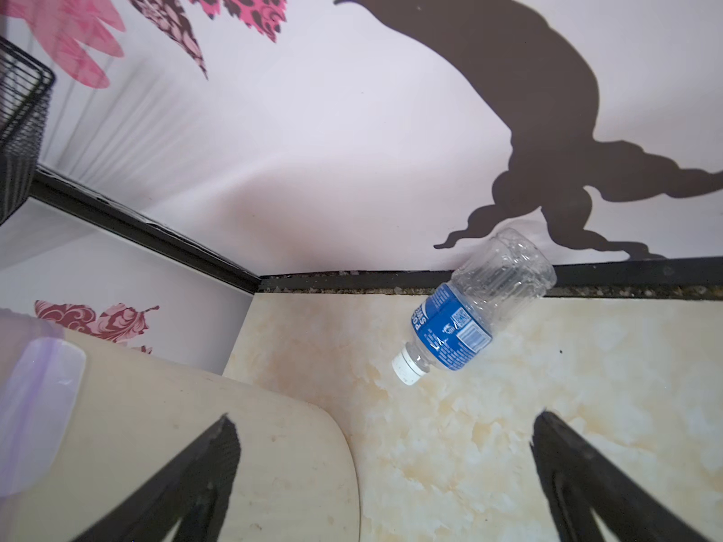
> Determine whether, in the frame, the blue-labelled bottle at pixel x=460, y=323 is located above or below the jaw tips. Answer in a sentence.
The blue-labelled bottle at pixel x=460, y=323 appears above the jaw tips in the frame.
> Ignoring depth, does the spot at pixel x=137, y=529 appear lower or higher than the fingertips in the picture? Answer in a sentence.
In the picture, the spot at pixel x=137, y=529 appears lower than the fingertips.
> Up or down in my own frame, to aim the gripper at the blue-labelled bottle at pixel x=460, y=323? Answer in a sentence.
For pointing at the blue-labelled bottle at pixel x=460, y=323, the required vertical shift in gripper coordinates is down.
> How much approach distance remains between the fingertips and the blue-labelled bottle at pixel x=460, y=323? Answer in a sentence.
Along where the gripper points, the separation between its tips and the blue-labelled bottle at pixel x=460, y=323 is 14.4 centimeters.
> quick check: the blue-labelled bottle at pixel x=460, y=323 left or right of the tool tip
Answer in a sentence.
To bring the tool in line with the blue-labelled bottle at pixel x=460, y=323, nudge it right.
